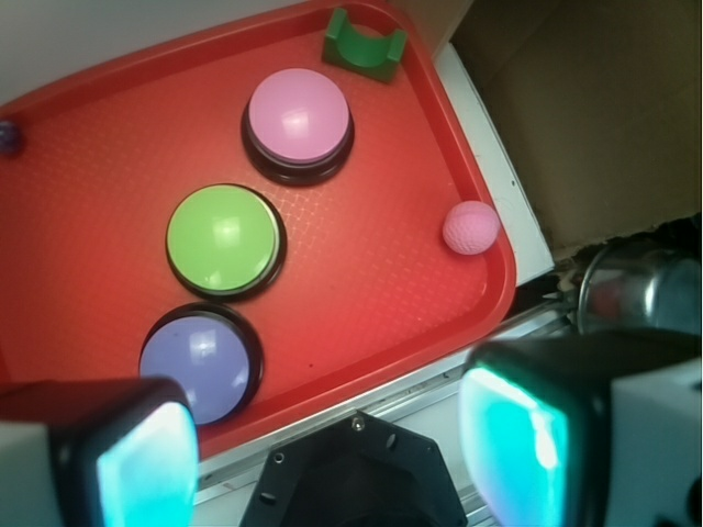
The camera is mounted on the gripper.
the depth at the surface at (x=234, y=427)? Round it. It's roughly 0.25 m from the lens.
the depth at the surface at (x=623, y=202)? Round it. It's roughly 0.25 m from the lens.
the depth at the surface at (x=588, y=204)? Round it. It's roughly 0.27 m from the lens.
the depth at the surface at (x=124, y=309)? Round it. It's roughly 0.26 m from the lens.
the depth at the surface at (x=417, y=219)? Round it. It's roughly 0.29 m from the lens.
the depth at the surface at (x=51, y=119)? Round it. It's roughly 0.27 m from the lens.
